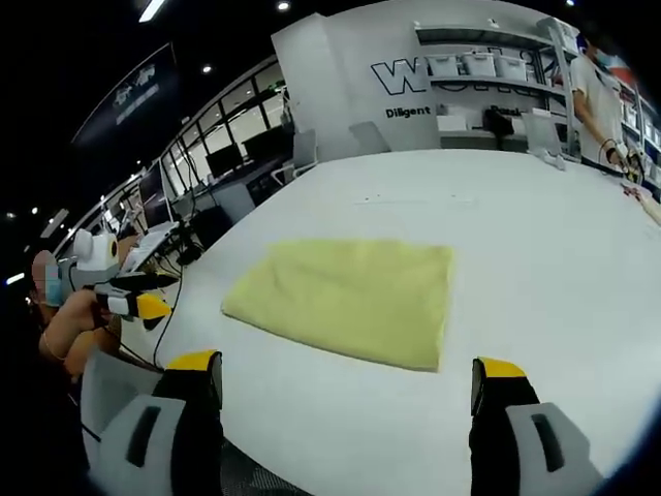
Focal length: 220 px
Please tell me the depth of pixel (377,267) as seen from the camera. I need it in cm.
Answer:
33.9 centimeters.
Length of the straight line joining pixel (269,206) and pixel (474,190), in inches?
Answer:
Close to 27.3 inches.
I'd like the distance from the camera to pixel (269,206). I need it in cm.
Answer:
It's about 77.5 centimeters away.
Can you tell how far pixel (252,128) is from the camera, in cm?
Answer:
Close to 320.3 centimeters.
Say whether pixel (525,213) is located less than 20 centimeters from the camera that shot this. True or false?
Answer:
False.
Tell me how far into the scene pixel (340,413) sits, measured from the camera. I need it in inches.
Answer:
The depth is 7.1 inches.
